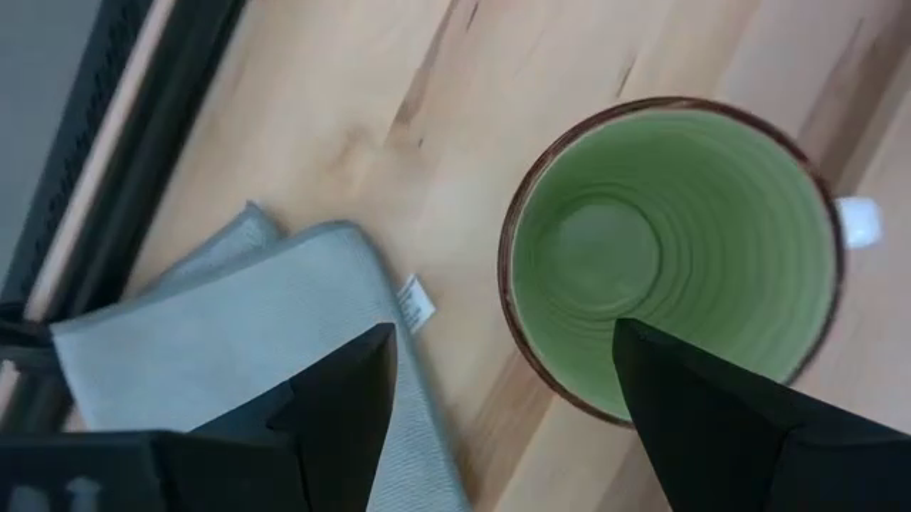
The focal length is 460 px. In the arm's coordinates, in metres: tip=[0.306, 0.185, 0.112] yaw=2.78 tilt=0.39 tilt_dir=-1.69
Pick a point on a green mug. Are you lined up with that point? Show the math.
Green mug: pixel (742, 229)
Spot straight below the gripper: (503, 333)
Gap right in the image ~ 0.074 m
Gap up in the image ~ 0.029 m
Image right, in the arm's axes = (cos(yaw), sin(yaw)) = (cos(2.78), sin(2.78)) = (-0.935, 0.354)
Image up, in the arm's axes = (-sin(yaw), cos(yaw)) = (-0.354, -0.935)
Move = gap right * image right + gap up * image up = 0.074 * (-0.935, 0.354) + 0.029 * (-0.354, -0.935) = (-0.079, -0.001) m
Goal = tip + move = (0.306, 0.185) + (-0.079, -0.001) = (0.227, 0.184) m
Length of the move = sqrt((-0.079)**2 + (-0.001)**2) = 0.079 m
Lined up (within 0.02 m)? 0.079 >= 0.02, so no
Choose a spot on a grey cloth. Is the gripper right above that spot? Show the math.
Grey cloth: pixel (175, 354)
Spot straight below the gripper: (503, 333)
Gap right in the image ~ -0.162 m
Gap up in the image ~ -0.025 m
Image right, in the arm's axes = (cos(yaw), sin(yaw)) = (cos(2.78), sin(2.78)) = (-0.935, 0.354)
Image up, in the arm's axes = (-sin(yaw), cos(yaw)) = (-0.354, -0.935)
Move = gap right * image right + gap up * image up = -0.162 * (-0.935, 0.354) + (-0.025) * (-0.354, -0.935) = (0.160, -0.034) m
Goal = tip + move = (0.306, 0.185) + (0.160, -0.034) = (0.466, 0.151) m
Length of the move = sqrt(0.160**2 + (-0.034)**2) = 0.164 m
Lined up (within 0.02 m)? 0.164 >= 0.02, so no
